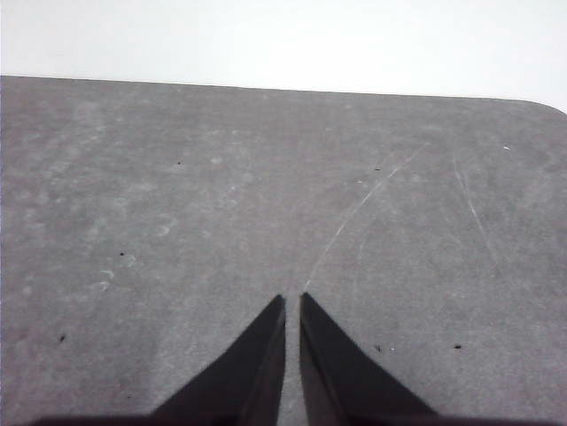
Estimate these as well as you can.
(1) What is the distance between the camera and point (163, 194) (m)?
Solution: 0.390
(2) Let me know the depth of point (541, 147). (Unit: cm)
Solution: 56.1
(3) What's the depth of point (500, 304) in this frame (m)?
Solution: 0.300
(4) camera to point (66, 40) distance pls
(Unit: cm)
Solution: 63.1
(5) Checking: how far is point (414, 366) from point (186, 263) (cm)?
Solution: 17.9
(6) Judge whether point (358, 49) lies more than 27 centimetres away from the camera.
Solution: yep
